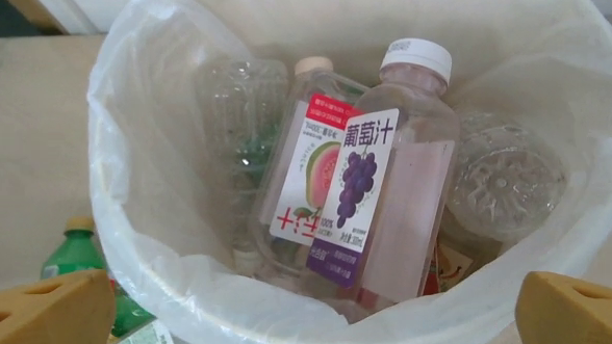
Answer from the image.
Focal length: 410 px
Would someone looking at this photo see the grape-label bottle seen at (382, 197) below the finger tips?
No.
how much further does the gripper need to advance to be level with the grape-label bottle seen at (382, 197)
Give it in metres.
About 0.100 metres.
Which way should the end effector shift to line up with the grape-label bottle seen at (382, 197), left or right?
Confirmed: right.
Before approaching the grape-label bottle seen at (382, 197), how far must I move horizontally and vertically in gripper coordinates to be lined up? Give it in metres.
Move the gripper 0.033 metres right and 0.043 metres down.
